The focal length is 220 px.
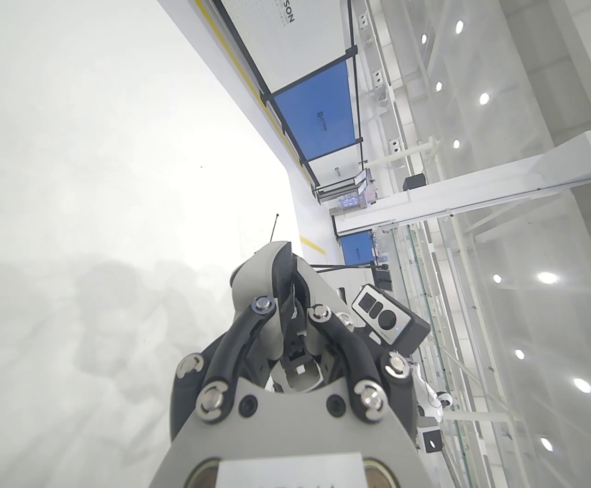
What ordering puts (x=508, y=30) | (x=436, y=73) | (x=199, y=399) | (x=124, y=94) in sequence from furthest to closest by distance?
(x=436, y=73)
(x=508, y=30)
(x=124, y=94)
(x=199, y=399)

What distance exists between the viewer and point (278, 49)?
1.82m

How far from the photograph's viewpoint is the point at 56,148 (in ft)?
0.50

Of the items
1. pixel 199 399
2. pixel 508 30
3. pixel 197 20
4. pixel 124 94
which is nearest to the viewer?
pixel 199 399

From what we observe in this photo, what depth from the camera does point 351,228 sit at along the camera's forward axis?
394.8cm

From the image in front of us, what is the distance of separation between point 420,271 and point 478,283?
3.116ft

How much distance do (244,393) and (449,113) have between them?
499.9cm

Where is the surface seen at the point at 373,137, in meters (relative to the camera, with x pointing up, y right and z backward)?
(2.326, 1.556, -3.986)

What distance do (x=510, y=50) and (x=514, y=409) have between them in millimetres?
5088

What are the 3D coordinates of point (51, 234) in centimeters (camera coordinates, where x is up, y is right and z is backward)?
(1.7, -16.8, -14.2)

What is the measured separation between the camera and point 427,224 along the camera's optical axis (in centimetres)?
431.6

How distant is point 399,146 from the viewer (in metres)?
3.93

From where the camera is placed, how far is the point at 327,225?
3993mm

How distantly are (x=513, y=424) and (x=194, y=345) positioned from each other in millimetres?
5322

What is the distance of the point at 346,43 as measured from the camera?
1787 millimetres

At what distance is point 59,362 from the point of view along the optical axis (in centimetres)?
13.2

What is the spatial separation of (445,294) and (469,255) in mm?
891

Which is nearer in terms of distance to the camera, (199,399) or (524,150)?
(199,399)

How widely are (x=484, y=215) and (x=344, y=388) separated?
4.64 meters

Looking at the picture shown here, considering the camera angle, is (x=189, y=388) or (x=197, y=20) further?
(x=197, y=20)

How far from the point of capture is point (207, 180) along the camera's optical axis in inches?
12.31

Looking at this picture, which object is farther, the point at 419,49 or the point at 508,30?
the point at 419,49

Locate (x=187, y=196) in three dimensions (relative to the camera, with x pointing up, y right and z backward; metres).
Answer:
(0.080, -0.137, -0.269)
